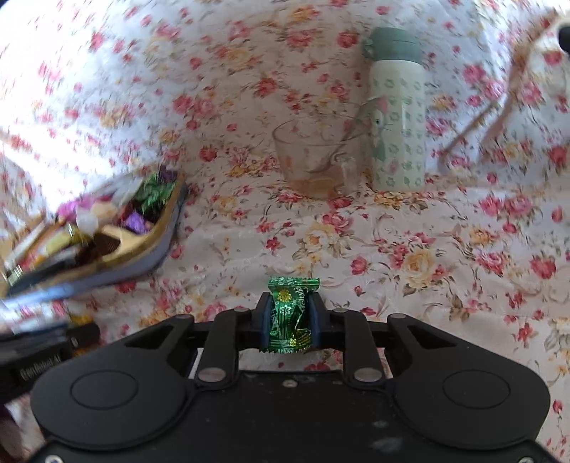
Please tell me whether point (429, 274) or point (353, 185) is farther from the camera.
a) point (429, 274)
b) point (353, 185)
b) point (353, 185)
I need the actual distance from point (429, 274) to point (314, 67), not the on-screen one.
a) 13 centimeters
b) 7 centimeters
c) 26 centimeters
c) 26 centimeters
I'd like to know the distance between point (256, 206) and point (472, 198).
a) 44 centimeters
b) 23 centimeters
b) 23 centimeters
